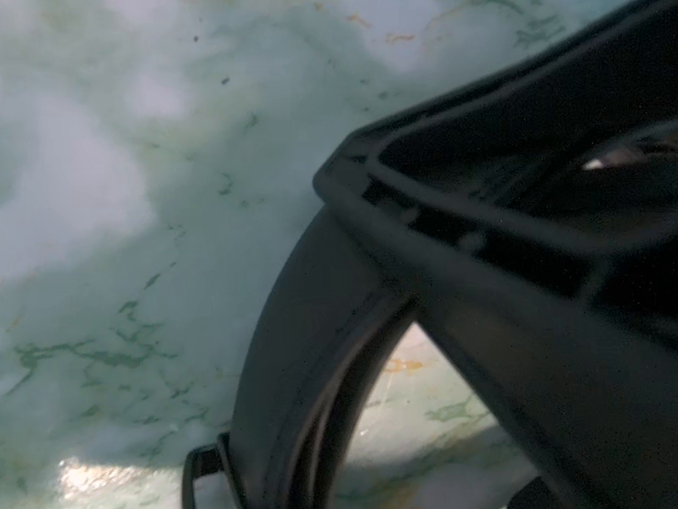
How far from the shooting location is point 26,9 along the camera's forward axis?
0.07m

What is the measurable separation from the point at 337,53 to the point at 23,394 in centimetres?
9.4

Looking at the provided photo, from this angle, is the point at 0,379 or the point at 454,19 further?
the point at 454,19

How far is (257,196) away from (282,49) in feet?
0.09

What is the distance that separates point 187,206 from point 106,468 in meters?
0.06

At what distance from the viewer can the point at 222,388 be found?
0.10m

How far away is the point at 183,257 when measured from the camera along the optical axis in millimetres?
93

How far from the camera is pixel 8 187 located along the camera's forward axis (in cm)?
7.6

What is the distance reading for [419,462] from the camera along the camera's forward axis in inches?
5.25

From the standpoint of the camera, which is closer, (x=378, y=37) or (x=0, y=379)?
(x=0, y=379)

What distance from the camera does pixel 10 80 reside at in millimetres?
74

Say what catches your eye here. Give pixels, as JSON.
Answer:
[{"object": "loose belt", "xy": [286, 364]}]

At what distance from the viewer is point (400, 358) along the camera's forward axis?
0.12m

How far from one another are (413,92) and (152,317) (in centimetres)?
7.4

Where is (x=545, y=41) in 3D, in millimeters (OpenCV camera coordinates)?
(46, -46, 123)

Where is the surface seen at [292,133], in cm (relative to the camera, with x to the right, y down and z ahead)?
(-1.1, -2.4, 9.9)

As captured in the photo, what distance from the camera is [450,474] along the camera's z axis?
0.457 ft

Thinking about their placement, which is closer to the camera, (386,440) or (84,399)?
(84,399)
